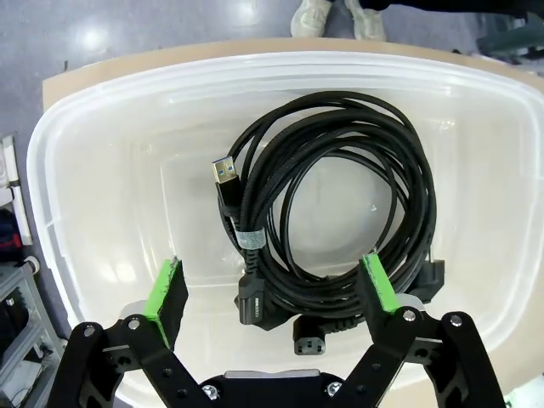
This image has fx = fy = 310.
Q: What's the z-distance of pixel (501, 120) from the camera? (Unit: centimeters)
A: ~18.0 cm
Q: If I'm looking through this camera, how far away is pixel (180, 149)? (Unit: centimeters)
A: ~22.8 cm
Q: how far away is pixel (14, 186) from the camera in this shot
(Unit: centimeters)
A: ~104.0 cm
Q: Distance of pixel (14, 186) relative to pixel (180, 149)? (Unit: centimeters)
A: ~136.4 cm
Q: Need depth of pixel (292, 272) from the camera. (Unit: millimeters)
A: ~234 mm
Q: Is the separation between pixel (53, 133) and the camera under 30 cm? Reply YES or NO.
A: YES
